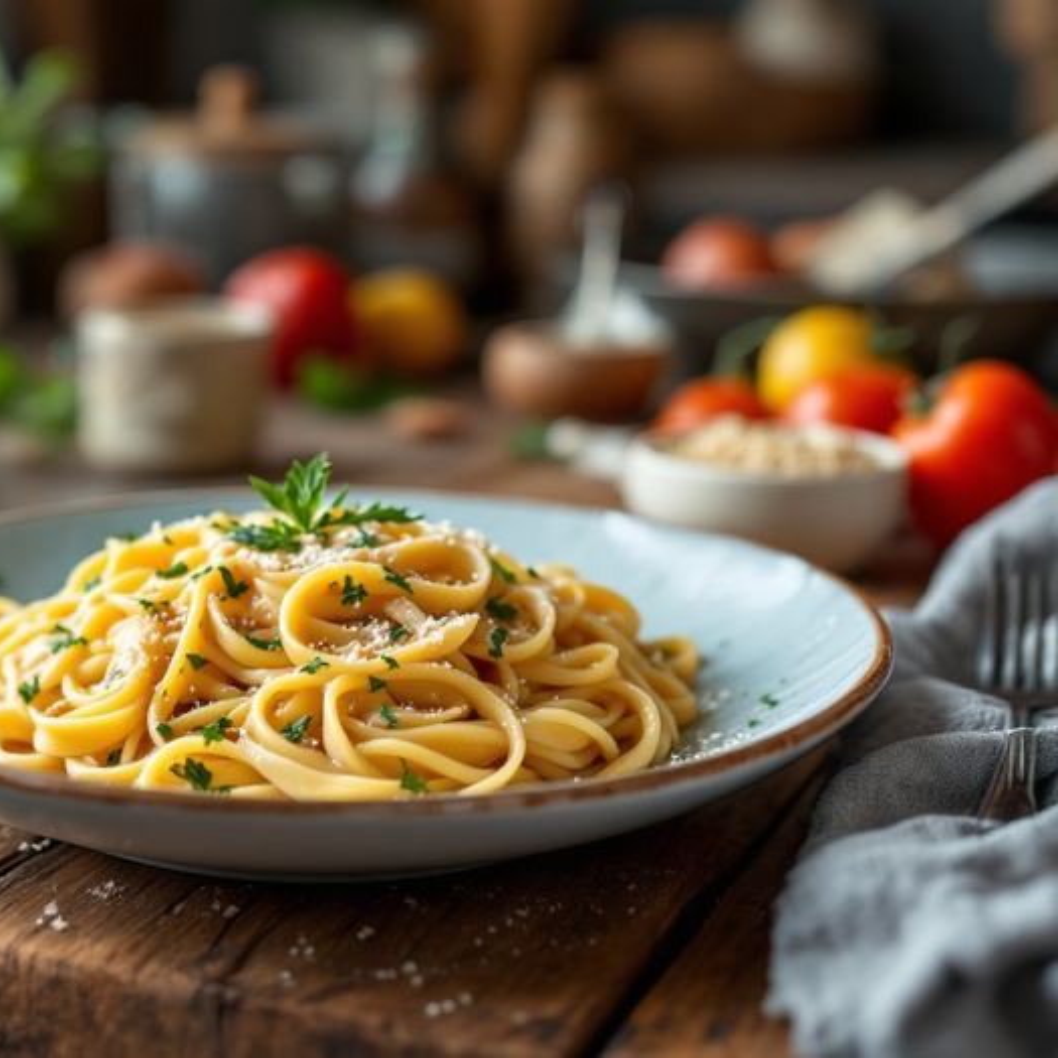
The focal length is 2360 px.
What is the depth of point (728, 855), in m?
0.569
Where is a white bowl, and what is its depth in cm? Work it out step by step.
Location: (774, 500)
Edges: (623, 486), (901, 512)
Size in the image = √((901 - 623)² + (512 - 486)²) = 279 px
Physical size ≈ 9.1 cm
Depth = focal length · physical size / size in the image = 2360 · 9.1 / 279 = 77.0 cm
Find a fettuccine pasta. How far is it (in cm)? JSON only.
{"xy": [315, 666], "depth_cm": 57.5}
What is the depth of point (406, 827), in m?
0.505
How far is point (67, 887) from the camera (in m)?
0.554
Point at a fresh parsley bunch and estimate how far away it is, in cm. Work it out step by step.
Location: (309, 508)
Edges: (226, 533), (420, 514)
Size in the image = √((420 - 226)² + (533 - 514)²) = 195 px
Physical size ≈ 5.1 cm
Depth = focal length · physical size / size in the image = 2360 · 5.1 / 195 = 61.7 cm
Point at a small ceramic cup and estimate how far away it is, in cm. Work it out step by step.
Location: (172, 385)
Edges: (81, 414), (269, 353)
Size in the image = √((269 - 81)² + (414 - 353)²) = 198 px
Physical size ≈ 8.2 cm
Depth = focal length · physical size / size in the image = 2360 · 8.2 / 198 = 97.7 cm
